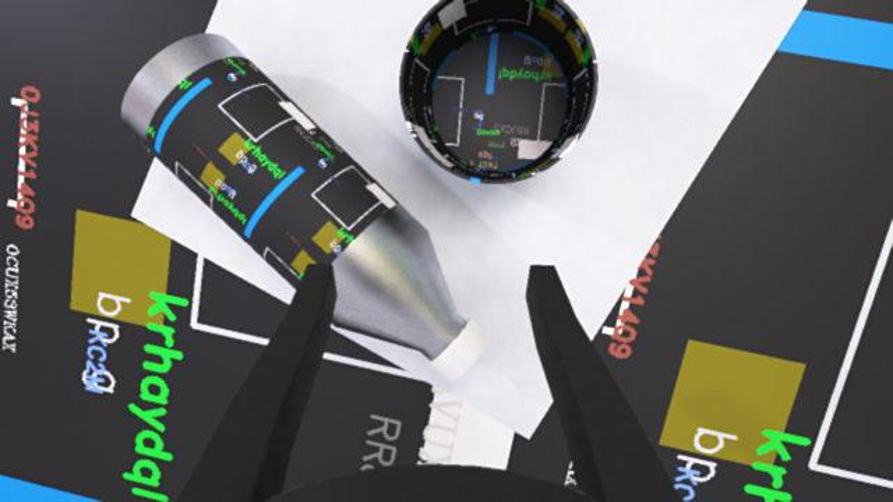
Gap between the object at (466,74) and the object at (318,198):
29 mm
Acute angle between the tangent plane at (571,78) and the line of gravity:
7 deg
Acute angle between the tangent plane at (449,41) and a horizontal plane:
84 deg
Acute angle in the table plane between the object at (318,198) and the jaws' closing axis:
43 deg
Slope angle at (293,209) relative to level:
9 deg
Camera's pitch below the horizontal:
79 deg
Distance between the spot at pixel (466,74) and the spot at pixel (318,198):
100 mm
